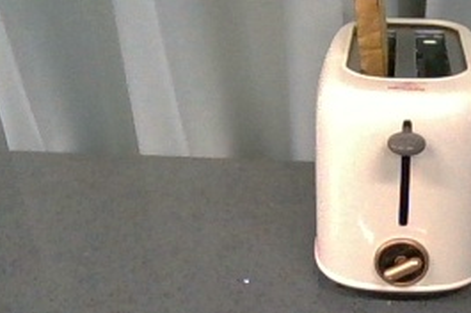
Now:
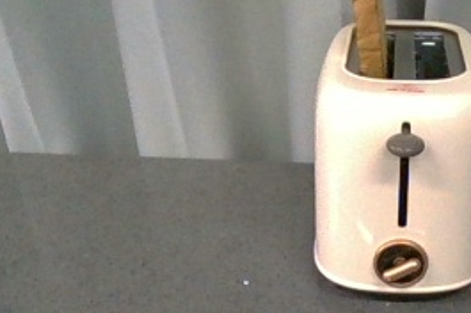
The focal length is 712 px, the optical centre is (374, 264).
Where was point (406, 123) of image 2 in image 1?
[407, 121]
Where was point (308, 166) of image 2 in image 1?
[309, 164]
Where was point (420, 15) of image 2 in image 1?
[421, 13]
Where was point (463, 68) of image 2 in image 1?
[464, 66]
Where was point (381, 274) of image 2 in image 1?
[382, 273]
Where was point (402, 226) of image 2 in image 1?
[403, 225]
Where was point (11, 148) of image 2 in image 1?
[11, 146]
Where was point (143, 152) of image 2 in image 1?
[143, 150]
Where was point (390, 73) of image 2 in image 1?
[391, 72]
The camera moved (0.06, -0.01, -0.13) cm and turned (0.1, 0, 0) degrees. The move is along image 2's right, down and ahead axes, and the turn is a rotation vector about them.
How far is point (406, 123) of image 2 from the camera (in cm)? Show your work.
In image 1: (407, 121)
Lens distortion: small
With the camera's turn undone = (407, 121) rotated by (-0.1, 0, 0) degrees = (407, 122)
Parallax in x = 407 - 406 = 1 px, too small to triangulate
Depth ≈ 46.7 cm
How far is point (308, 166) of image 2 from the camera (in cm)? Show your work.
In image 1: (309, 164)
Lens distortion: small
With the camera's turn undone = (309, 164) rotated by (-0.1, 0, 0) degrees = (309, 165)
Parallax in x = 309 - 308 = 1 px, too small to triangulate
Depth ≈ 77.6 cm
